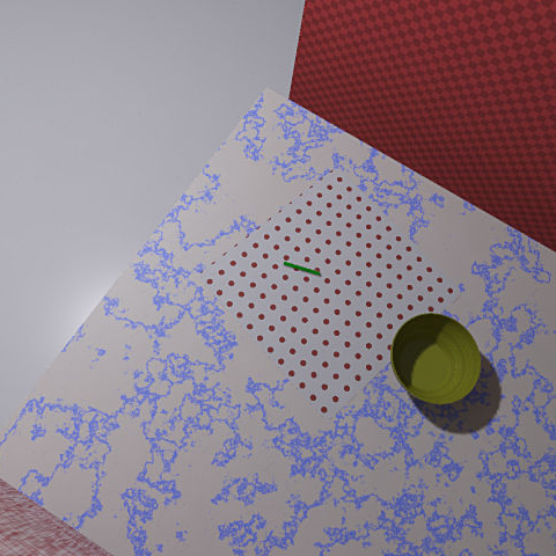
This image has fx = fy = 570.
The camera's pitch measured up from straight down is 20°.
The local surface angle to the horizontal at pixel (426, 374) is 0°.
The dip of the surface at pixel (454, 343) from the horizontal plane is 59°.
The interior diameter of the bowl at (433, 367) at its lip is 17.0 centimetres.
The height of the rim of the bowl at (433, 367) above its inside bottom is 7.0 centimetres.
